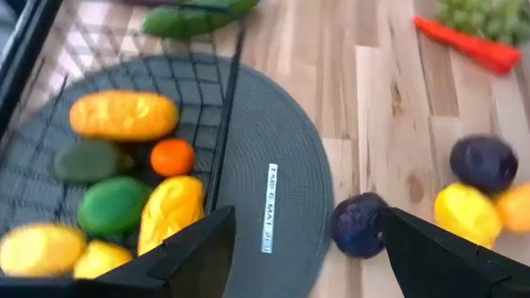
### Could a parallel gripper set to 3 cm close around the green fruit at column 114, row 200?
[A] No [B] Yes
A

